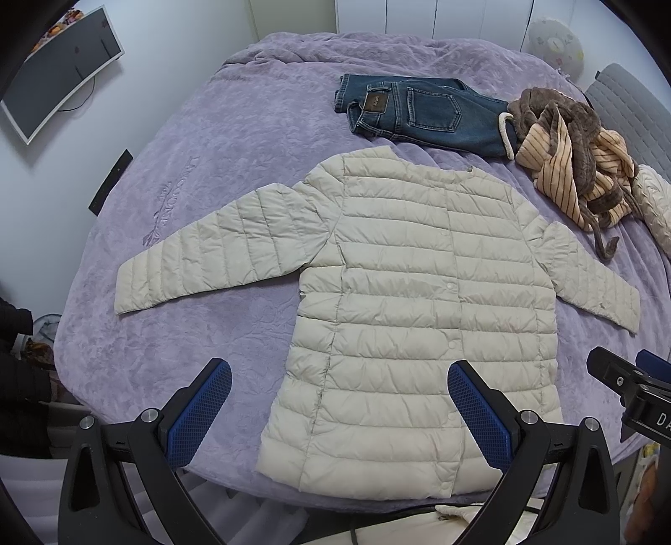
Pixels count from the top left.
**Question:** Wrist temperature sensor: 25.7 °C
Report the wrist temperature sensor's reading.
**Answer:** The wrist temperature sensor reads 25.7 °C.

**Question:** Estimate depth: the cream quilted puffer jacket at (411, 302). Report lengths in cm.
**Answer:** 33.6 cm

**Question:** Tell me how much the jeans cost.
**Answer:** I can't tell the price of the jeans from the photo.

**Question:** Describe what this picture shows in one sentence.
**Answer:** A cream quilted jacket is spread out on a bed with a purple cover, with blue jeans and a bundle of striped and brown fabric near the far side and black gripper jaws in the foreground.

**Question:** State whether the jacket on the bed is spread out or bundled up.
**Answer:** Spread out flat.

